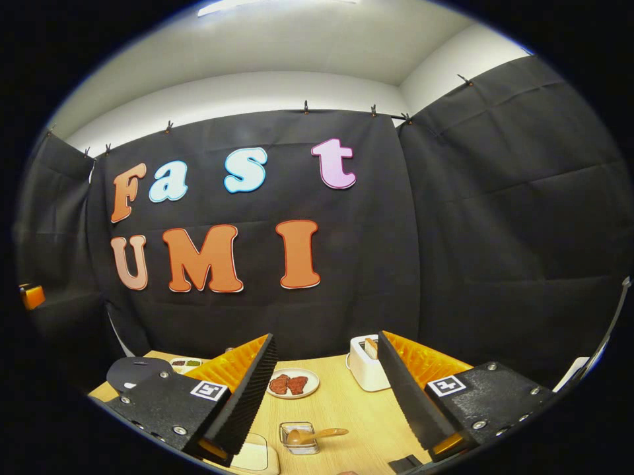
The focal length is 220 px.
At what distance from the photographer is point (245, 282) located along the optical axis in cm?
82.1

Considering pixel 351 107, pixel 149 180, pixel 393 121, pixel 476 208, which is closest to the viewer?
pixel 476 208

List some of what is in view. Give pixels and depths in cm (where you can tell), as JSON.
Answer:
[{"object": "toaster", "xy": [365, 363], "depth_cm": 48.9}, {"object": "light wooden table", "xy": [354, 409]}, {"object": "small clear container", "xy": [298, 438]}, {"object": "plate", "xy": [292, 384], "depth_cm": 56.5}]

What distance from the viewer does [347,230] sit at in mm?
884

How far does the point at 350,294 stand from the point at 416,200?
60.1 centimetres

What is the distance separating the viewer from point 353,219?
35.06 inches

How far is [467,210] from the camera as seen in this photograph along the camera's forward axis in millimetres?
665

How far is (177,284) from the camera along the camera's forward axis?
2.545 ft

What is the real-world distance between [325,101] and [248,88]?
1.654 ft

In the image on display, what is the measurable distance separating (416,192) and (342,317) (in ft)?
2.49

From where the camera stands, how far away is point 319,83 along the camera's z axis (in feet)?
3.62

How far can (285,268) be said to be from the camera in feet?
2.77

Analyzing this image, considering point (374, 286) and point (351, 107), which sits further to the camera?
point (351, 107)

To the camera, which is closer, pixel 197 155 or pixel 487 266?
pixel 487 266

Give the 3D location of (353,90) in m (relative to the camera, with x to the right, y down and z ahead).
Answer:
(0.252, -1.214, 1.158)

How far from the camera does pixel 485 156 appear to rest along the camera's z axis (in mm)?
551

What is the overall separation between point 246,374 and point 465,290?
85.3 centimetres

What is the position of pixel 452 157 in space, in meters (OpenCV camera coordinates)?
(0.577, -0.396, 0.710)
